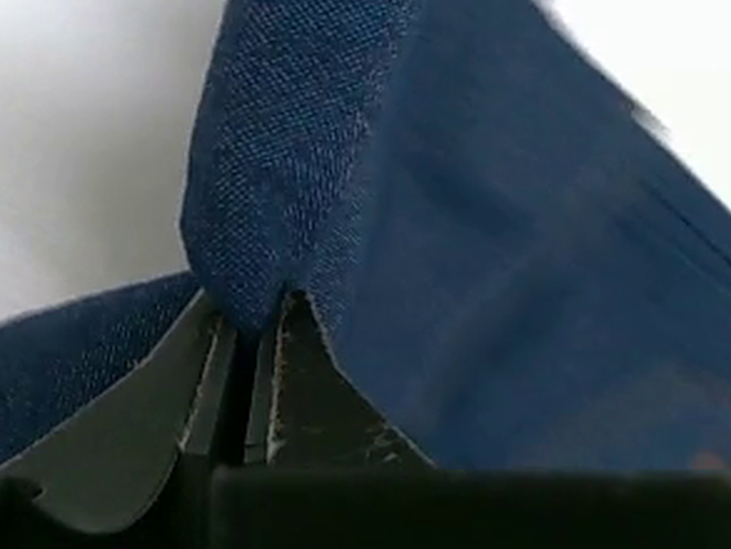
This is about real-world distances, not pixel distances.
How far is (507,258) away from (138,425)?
326mm

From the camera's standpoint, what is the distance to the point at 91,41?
1.195 feet

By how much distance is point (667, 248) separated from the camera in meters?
0.421

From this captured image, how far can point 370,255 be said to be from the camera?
39.0cm

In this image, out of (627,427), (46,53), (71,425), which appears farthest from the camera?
(627,427)

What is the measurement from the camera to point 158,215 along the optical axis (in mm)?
391

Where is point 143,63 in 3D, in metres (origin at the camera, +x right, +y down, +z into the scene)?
(-0.086, -0.082, 0.370)

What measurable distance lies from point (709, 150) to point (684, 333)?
7.9cm

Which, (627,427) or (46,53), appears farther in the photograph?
(627,427)

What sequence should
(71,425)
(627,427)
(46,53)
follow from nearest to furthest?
1. (71,425)
2. (46,53)
3. (627,427)

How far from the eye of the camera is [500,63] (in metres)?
0.382

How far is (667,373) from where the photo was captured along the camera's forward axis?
0.436m

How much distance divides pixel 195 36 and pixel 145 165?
55 mm

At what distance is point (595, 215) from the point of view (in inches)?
16.14

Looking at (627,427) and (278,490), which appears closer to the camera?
(278,490)

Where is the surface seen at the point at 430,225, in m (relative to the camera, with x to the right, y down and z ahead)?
(0.025, -0.020, 0.395)

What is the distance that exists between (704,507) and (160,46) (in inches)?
14.13

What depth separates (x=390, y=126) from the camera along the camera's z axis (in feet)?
1.244

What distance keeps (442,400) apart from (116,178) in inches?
6.34

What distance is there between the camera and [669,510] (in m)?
0.034

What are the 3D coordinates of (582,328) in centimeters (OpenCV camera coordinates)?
(9.0, 2.2, 42.2)

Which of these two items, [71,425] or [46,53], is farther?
[46,53]
